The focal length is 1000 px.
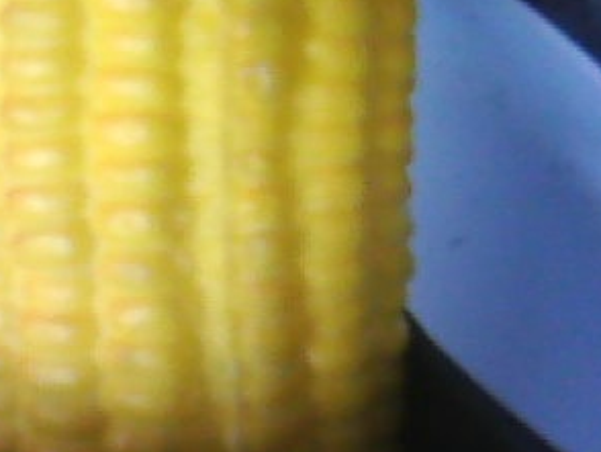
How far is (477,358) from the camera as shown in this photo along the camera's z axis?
0.160 metres

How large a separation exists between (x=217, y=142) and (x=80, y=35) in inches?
0.64

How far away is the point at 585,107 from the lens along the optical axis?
13.9 cm

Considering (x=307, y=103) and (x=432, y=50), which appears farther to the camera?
(x=432, y=50)

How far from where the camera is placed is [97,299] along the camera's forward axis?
9.3 cm

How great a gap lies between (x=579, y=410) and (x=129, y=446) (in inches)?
3.25

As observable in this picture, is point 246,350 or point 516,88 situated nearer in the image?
point 246,350

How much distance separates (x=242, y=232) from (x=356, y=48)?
0.021 metres

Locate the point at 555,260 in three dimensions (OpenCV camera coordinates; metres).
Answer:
(0.036, 0.005, 0.154)

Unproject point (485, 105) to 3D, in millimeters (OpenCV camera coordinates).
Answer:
(27, -18, 151)

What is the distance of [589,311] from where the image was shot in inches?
6.02

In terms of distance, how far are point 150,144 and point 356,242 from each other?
23 mm

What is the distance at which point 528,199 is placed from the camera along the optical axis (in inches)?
6.04

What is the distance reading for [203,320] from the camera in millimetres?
95

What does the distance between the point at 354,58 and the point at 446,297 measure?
7.0 cm

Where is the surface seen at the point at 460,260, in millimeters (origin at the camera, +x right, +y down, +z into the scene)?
(24, 5, 158)

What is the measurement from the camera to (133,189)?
9.1 cm

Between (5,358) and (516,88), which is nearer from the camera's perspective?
(5,358)

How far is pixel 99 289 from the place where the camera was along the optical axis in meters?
0.093

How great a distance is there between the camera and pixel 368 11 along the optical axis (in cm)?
9.7
